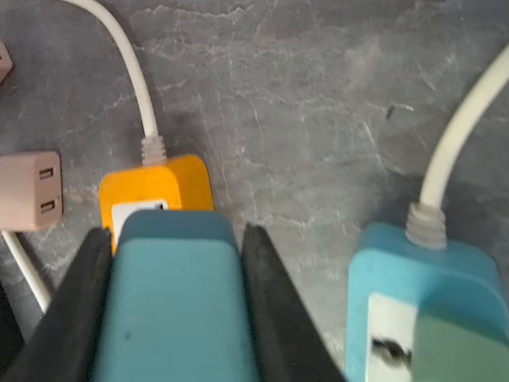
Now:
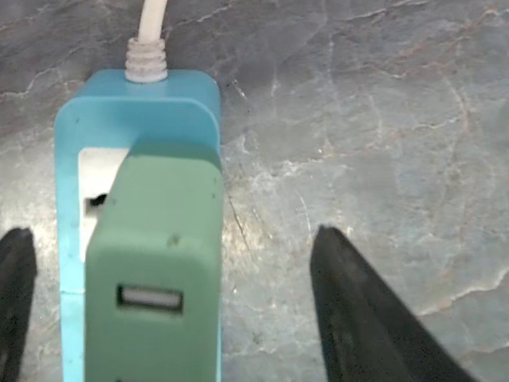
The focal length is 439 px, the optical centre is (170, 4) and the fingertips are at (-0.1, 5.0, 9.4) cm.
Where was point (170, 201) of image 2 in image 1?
[478, 375]
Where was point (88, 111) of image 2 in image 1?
[380, 264]
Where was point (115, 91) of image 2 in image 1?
[400, 250]
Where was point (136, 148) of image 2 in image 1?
[425, 308]
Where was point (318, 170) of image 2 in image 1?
out of view
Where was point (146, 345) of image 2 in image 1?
out of view
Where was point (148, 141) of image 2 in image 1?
[436, 304]
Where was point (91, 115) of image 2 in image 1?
[383, 268]
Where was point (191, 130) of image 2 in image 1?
[479, 306]
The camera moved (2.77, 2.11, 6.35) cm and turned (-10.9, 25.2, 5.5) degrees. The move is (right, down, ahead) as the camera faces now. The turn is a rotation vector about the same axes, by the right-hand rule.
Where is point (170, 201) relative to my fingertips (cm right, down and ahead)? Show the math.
Match in image 1: (478, 375)
Lens distortion: small
Corrected for the turn = (478, 375) rotated by (10.9, -25.2, -5.5) degrees = (249, 190)
Shift in x = 249 - 170 = 79 px
Pixels from centre = 249 - 170 = 79 px
Depth = (focal length * move right - pixels from centre * move ahead) / shift = (439 * 2.77 - 79 * 6.35) / 79 = (1216.03 - 501.65) / 79 = 714.38 / 79 = 9.0 cm
Right of the camera ~ 0.0 cm
Down from the camera ~ 3.8 cm
From the fingertips = (right, down, depth) - fingertips = (0.0, 3.8, 9.0) - (-0.1, 5.0, 9.4) = (0.1, -1.2, -0.4) cm
Between the fingers? maybe
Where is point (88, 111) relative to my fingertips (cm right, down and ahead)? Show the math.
Match in image 1: (380, 264)
Lens distortion: small
Corrected for the turn = (380, 264) rotated by (10.9, -25.2, -5.5) degrees = (181, 133)
Shift in x = 181 - 88 = 93 px
Pixels from centre = 181 - 170 = 11 px
Depth = (focal length * move right - pixels from centre * move ahead) / shift = (439 * 2.77 - 11 * 6.35) / 93 = (1216.03 - 69.85) / 93 = 1146.18 / 93 = 12.3 cm
Right of the camera = (x - centre x) * depth / focal length = (88 - 170) * 12.3 / 439 = -2.3 cm
Down from the camera = (y - centre y) * depth / focal length = (111 - 4) * 12.3 / 439 = 3.0 cm
From the fingertips = (right, down, depth) - fingertips = (-2.3, 3.0, 12.3) - (-0.1, 5.0, 9.4) = (-2.2, -2.0, 2.9) cm
Between the fingers? no
